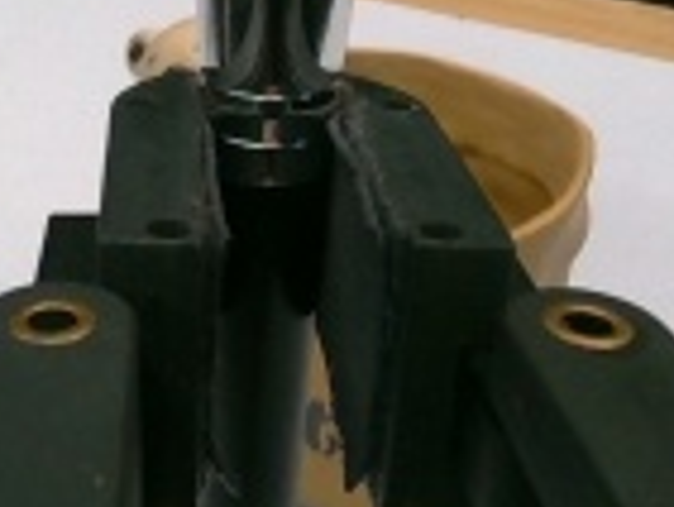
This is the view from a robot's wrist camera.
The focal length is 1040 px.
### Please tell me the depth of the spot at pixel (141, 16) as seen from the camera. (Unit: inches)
The spot at pixel (141, 16) sits about 16.9 inches away.

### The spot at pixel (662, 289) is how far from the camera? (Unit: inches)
Its depth is about 11.7 inches.

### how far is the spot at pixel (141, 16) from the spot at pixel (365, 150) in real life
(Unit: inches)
That's roughly 14.2 inches.

